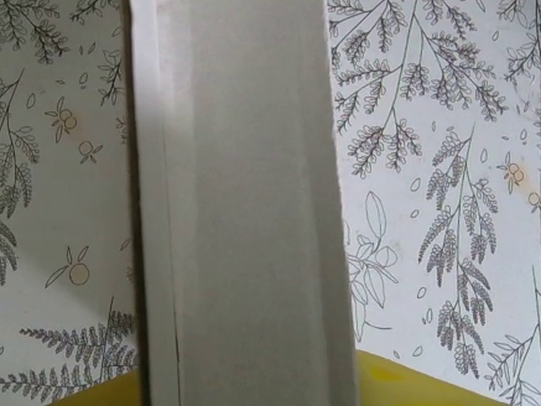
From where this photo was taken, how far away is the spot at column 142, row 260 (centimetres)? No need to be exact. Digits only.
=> 6
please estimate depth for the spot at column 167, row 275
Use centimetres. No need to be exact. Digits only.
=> 6
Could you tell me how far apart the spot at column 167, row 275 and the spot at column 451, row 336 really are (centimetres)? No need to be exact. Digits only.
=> 18
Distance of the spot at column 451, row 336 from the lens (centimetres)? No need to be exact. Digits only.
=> 21
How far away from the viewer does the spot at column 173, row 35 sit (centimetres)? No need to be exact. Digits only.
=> 7
